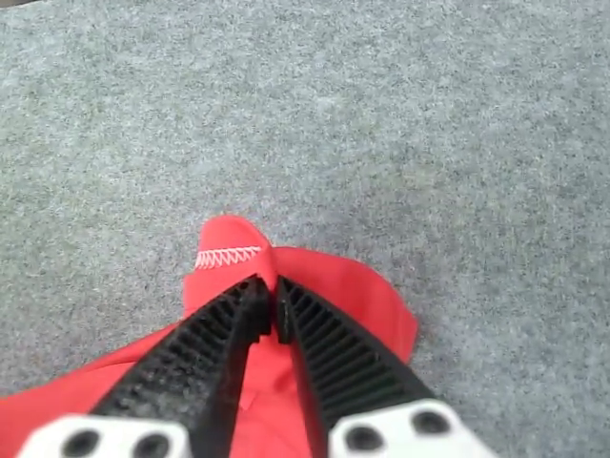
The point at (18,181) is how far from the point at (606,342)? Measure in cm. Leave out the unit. 35.0
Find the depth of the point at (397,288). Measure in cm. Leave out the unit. 21.9
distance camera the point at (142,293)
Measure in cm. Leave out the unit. 25.6
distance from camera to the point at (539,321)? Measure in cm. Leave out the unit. 20.1
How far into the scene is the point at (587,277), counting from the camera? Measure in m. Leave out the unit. 0.199
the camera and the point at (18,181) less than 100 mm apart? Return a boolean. False
